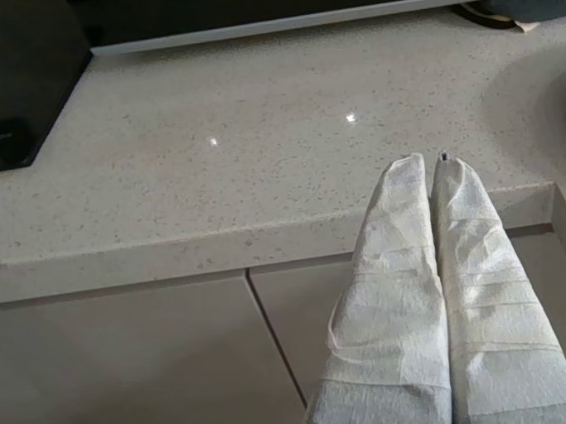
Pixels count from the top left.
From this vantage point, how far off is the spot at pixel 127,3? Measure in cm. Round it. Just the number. 49
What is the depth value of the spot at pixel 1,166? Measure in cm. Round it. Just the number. 47
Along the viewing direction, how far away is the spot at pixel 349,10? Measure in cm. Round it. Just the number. 48
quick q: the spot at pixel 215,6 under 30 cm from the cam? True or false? False.
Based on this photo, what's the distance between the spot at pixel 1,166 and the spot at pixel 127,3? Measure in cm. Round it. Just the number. 17
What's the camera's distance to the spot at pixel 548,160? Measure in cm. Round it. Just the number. 34
